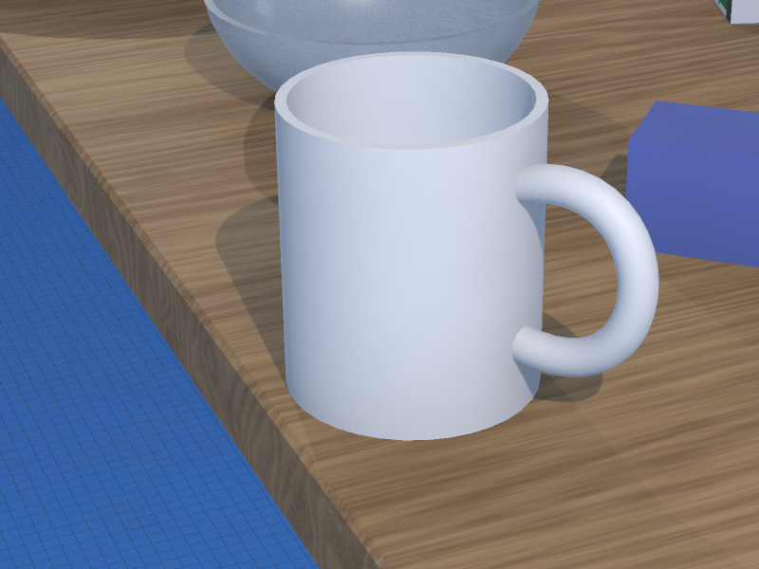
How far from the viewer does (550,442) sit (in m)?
0.465

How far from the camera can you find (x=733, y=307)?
0.529 m

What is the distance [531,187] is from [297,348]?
3.04 inches

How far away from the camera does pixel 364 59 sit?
19.19 inches

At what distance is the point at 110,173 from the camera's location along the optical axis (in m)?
0.624

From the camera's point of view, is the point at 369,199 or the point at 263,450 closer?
the point at 369,199

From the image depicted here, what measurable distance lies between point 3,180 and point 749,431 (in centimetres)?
258.5

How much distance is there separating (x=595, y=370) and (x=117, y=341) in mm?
2041

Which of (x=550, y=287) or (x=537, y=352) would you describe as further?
(x=550, y=287)

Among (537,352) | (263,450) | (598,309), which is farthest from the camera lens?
(598,309)

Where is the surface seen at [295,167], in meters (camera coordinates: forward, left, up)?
(0.449, 0.021, 0.029)

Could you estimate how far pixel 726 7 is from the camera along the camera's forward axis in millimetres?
759

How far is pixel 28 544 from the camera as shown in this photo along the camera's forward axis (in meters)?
2.033

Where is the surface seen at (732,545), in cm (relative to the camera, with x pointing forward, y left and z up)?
(42.3, -8.2, -6.0)

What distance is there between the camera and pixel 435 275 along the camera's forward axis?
0.446 m

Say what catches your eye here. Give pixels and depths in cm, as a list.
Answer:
- mug (434, 245): 44.2 cm

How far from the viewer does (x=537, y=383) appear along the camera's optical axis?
0.487 metres

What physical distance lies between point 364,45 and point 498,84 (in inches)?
5.63
